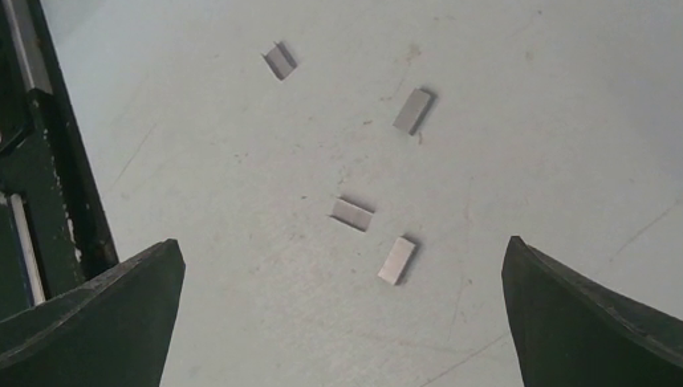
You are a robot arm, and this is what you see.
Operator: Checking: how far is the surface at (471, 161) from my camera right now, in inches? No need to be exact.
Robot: Approx. 13 in.
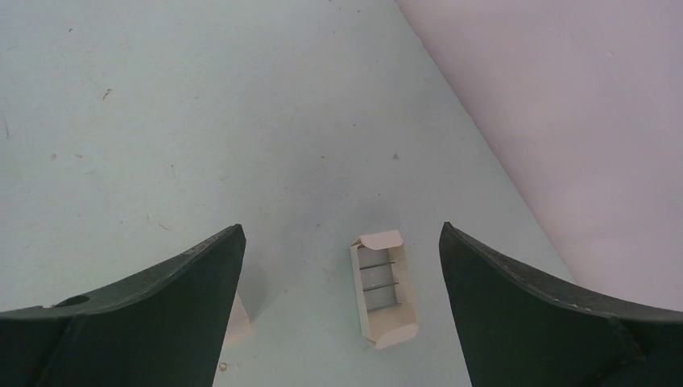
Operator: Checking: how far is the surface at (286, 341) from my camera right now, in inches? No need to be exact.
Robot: Approx. 7 in.
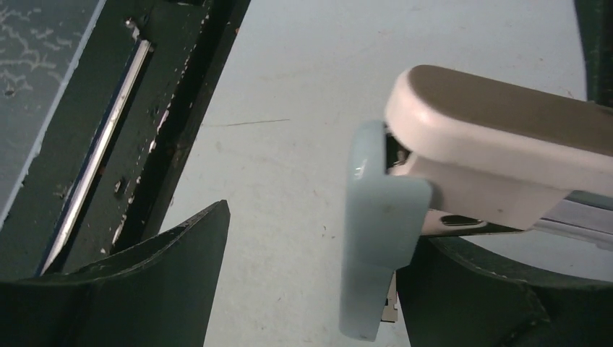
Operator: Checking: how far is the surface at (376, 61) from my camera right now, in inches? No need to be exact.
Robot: Approx. 9 in.
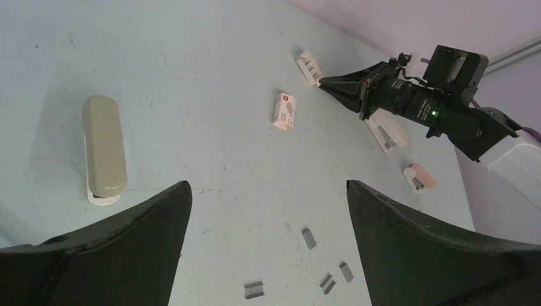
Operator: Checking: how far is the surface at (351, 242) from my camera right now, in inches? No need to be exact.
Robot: Approx. 18 in.
